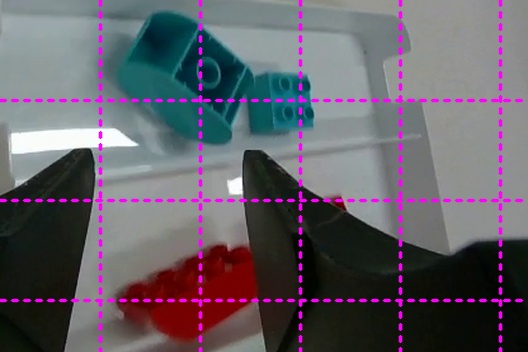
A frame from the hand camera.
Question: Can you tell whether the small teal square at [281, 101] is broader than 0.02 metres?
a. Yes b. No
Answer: a. Yes

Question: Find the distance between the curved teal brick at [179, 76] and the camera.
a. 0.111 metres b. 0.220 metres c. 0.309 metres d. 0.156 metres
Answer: b. 0.220 metres

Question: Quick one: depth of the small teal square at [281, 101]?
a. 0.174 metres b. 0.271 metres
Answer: b. 0.271 metres

